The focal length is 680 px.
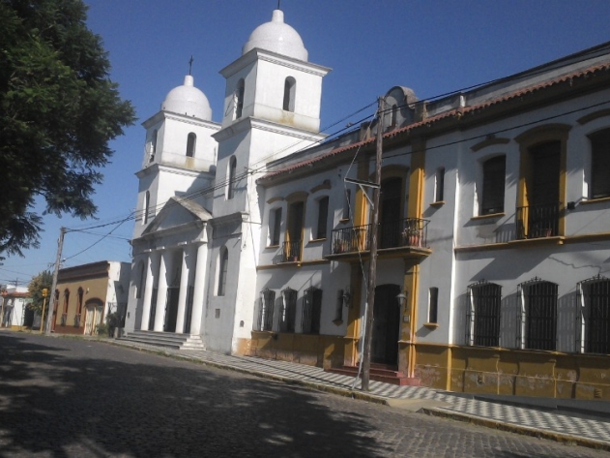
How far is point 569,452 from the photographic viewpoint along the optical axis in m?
10.8

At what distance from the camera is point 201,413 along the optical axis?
38.0ft

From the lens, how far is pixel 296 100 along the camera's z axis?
31.7 meters

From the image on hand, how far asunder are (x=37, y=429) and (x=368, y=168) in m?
15.7

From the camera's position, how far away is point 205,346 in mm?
31339

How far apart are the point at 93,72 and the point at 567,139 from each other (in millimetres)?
12045

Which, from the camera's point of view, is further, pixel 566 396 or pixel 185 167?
pixel 185 167

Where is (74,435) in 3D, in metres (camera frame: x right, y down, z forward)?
(-3.05, 2.73, 9.08)

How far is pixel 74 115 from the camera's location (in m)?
15.7

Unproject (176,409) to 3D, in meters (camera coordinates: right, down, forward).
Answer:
(-2.25, 3.14, 11.97)

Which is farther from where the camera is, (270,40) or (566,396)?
(270,40)

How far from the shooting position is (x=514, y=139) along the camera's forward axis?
1769cm

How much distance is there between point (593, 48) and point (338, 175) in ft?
35.0

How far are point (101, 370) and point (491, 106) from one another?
492 inches

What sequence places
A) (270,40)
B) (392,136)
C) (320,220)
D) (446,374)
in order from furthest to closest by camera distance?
1. (270,40)
2. (320,220)
3. (392,136)
4. (446,374)

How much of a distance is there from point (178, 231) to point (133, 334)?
631cm

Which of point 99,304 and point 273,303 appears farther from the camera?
point 99,304

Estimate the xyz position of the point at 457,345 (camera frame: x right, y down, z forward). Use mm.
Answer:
(4113, 3122, 18342)

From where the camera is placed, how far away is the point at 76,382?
49.0 feet

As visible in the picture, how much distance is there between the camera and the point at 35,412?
10.7 meters

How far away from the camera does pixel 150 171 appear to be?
4112 cm

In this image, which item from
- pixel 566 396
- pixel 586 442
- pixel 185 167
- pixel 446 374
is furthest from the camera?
pixel 185 167

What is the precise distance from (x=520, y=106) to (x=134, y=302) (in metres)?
29.0
